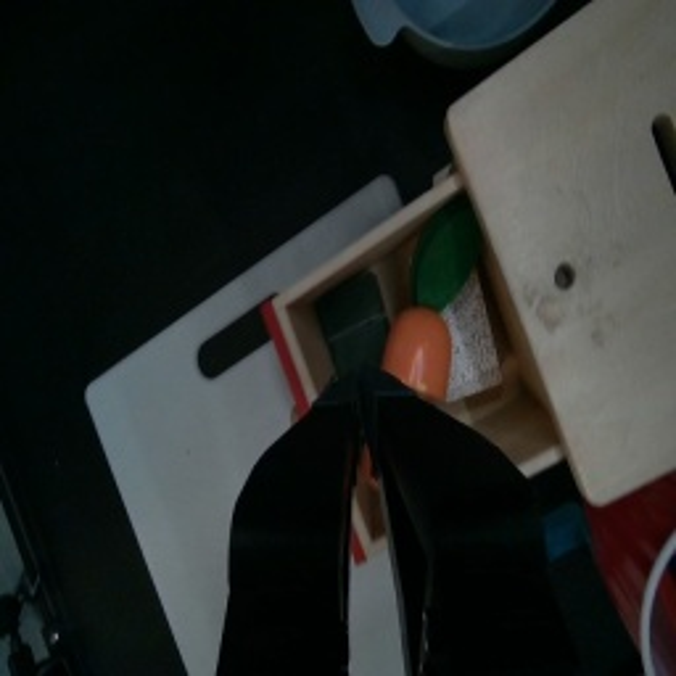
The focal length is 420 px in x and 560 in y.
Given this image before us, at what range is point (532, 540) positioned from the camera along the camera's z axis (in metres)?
0.071

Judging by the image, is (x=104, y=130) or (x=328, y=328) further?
(x=104, y=130)

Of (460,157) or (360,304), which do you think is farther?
(360,304)

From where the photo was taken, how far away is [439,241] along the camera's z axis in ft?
0.727

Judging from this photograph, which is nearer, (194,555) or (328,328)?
(328,328)

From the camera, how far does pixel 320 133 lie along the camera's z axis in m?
0.297

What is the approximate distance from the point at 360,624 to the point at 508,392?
16.9 centimetres

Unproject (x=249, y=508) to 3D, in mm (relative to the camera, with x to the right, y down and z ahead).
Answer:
(-16, 23, 74)

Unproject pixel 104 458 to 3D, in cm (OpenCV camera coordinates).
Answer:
(-19.4, 7.5, 33.9)

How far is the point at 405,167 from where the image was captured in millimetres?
288

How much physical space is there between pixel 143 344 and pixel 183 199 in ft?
0.299

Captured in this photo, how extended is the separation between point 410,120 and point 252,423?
200 mm

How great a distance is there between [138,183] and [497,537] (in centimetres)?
33.2

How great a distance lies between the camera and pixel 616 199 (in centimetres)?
18.0

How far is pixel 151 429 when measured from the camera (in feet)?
1.075

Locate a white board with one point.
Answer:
[199, 397]

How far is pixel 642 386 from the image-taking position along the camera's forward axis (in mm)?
181

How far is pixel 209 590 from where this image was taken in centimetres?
32.6
